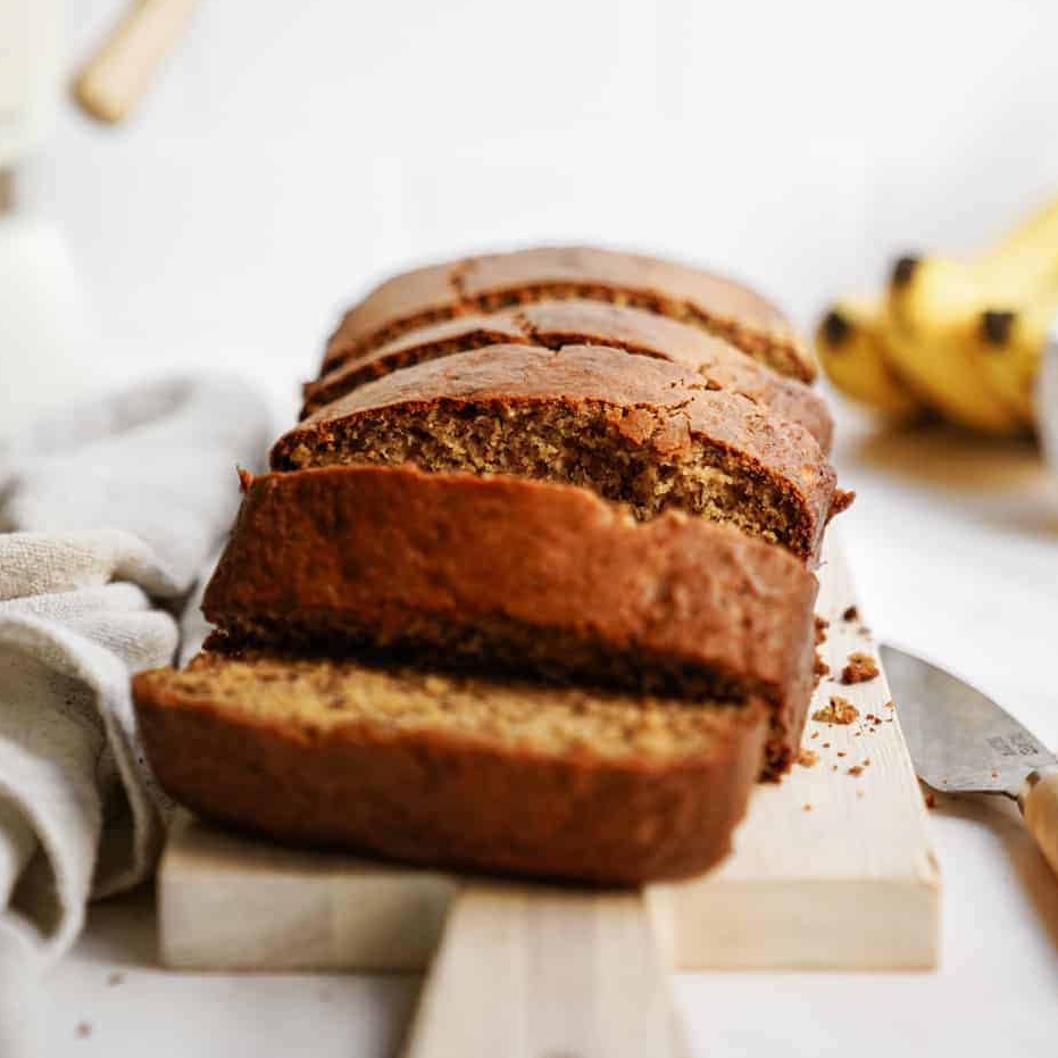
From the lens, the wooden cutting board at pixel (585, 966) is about 51.0 centimetres away.
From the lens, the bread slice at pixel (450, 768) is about 52.8 centimetres away.
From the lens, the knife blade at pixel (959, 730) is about 63.1 centimetres away.
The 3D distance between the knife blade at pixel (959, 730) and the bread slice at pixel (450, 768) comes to 14.9 centimetres.
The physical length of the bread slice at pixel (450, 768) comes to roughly 11.2 centimetres.
